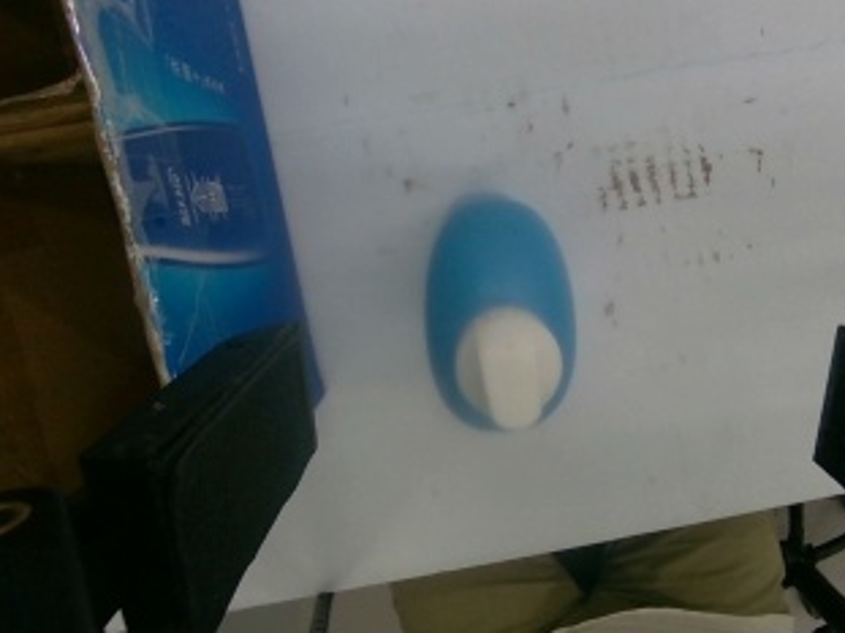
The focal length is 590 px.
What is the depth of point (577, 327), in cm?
37.5
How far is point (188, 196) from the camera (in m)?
0.22
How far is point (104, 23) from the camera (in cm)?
18.4
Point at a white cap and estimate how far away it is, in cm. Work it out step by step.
Pixel: (506, 349)
Edge pixels: (469, 326), (544, 401)
Apparent size = √((544 - 469)² + (401 - 326)²) = 106 px
True size ≈ 3.3 cm
Depth = focal length · true size / apparent size = 590 · 3.3 / 106 = 18.4 cm
